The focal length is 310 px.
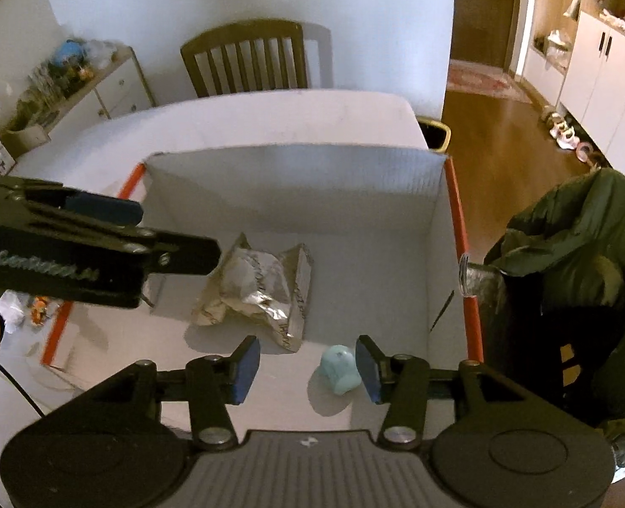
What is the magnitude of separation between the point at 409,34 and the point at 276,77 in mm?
516

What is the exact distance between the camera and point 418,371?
8.1cm

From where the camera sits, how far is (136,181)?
0.251m

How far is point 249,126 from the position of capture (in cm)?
44.7

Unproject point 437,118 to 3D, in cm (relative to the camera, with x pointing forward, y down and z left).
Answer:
(118.8, -58.4, -53.7)

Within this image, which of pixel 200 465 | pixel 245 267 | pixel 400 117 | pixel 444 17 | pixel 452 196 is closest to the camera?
pixel 200 465

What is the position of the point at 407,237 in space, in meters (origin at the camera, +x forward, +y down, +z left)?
(0.291, -0.017, -0.091)

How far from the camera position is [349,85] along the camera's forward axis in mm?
1105

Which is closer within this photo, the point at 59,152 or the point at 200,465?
the point at 200,465

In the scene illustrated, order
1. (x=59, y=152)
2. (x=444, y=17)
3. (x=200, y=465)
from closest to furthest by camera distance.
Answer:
1. (x=200, y=465)
2. (x=59, y=152)
3. (x=444, y=17)

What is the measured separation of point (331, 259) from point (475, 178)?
1375 mm

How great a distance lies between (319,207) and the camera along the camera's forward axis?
0.280 metres

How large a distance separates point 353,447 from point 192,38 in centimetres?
130.8

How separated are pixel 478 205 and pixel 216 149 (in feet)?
4.311

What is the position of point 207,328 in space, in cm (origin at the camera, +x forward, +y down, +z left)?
(26.3, 6.5, 9.3)

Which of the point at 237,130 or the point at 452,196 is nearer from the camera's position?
the point at 452,196

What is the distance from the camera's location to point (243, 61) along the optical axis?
97.1 centimetres

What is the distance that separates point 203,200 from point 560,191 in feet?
1.918

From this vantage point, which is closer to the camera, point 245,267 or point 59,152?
point 245,267

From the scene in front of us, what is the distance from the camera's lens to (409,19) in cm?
84.1

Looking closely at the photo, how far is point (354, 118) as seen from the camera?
0.432 metres

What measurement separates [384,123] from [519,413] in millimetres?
432

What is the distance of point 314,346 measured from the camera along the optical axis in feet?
0.808
